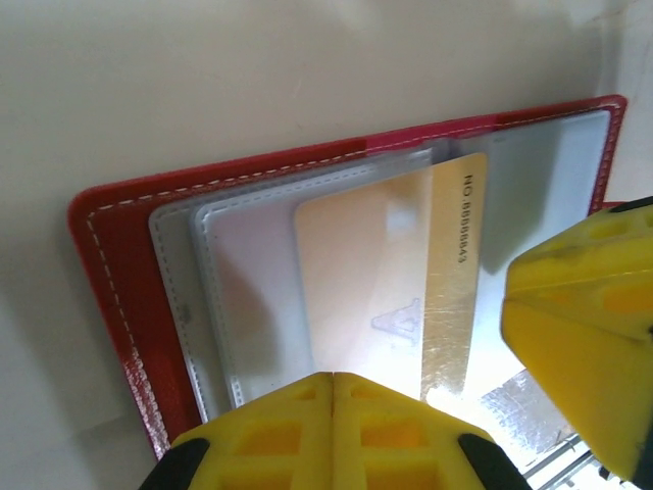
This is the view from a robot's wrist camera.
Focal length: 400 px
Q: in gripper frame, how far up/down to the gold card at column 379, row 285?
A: The gripper should go 2.0 cm up.
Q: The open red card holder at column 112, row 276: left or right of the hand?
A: I'm going with left.
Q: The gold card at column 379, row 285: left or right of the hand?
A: I'm going with right.
